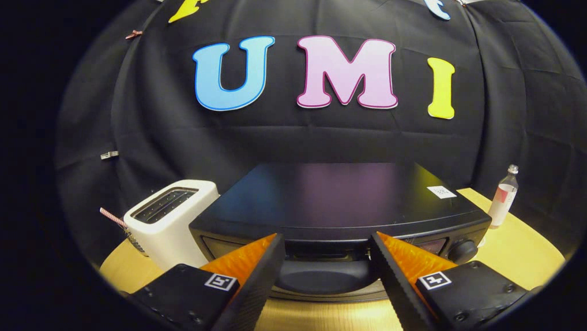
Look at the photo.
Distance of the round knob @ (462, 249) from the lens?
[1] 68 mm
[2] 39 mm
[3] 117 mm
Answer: 3
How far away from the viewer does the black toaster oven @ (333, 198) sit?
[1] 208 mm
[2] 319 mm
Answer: 1
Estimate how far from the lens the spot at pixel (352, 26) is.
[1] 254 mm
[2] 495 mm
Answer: 2
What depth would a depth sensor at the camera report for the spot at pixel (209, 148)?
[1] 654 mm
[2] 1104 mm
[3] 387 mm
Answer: 1
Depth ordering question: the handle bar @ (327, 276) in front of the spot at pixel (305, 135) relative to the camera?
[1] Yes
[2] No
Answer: 1
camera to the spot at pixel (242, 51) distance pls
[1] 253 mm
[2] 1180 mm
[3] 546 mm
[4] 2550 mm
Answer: 3
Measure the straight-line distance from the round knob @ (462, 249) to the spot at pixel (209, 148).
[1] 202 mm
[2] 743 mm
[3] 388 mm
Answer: 2
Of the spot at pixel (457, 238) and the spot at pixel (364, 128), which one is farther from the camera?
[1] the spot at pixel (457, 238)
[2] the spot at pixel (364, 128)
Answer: 2
